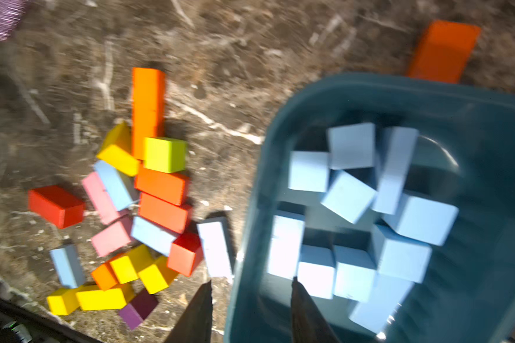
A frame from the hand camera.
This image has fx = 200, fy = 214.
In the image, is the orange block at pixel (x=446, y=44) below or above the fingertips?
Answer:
Above
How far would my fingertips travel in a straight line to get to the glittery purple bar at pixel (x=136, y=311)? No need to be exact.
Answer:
233 millimetres
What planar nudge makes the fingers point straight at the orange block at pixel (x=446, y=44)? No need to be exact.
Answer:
Right by 138 millimetres; up by 106 millimetres
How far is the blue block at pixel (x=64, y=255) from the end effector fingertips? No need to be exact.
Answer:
330 millimetres
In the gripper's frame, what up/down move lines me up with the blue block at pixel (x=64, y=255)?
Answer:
Down by 129 millimetres
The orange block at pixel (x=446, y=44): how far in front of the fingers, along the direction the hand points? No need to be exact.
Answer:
102 millimetres
